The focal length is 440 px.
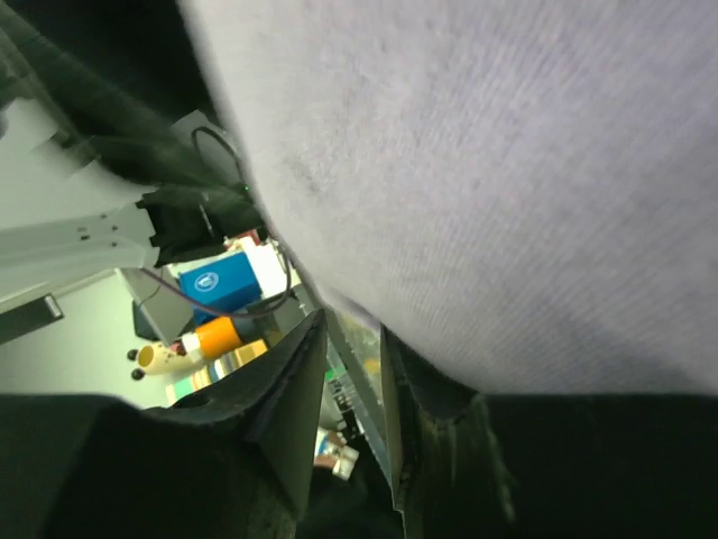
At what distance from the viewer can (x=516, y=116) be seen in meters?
0.052

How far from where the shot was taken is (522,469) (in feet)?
0.100

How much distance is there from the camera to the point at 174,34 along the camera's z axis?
0.162 m

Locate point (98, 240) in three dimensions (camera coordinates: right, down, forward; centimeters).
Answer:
(-29.3, -2.9, 47.4)

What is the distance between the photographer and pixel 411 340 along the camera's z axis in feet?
0.368

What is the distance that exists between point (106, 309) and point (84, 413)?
336.7 centimetres

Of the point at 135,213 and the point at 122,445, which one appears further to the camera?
the point at 135,213

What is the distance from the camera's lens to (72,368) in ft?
8.954

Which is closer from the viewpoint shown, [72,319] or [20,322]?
[20,322]

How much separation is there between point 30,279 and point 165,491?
503 mm

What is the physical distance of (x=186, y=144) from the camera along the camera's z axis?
161mm

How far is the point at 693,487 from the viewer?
0.098 feet

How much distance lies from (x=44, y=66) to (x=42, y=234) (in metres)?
0.373

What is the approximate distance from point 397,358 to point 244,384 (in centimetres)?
3.5

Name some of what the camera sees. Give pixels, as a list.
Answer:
- cloth [505,168]

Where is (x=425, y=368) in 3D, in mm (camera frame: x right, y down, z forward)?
(13, 22, 97)

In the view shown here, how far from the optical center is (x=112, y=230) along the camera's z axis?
48.6 centimetres

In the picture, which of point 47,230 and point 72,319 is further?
point 72,319
